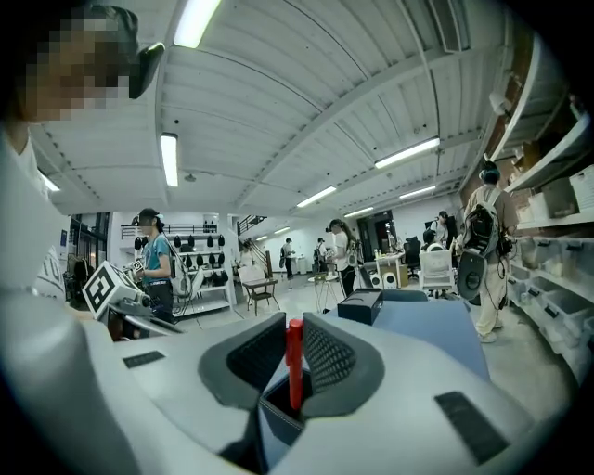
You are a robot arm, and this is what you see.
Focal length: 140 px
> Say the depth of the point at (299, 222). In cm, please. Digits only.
469.8
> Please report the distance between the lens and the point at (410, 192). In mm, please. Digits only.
3577
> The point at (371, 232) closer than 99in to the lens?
No
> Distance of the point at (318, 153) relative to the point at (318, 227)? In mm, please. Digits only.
2509
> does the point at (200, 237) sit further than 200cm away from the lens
Yes
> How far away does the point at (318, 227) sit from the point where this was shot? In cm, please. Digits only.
448.9
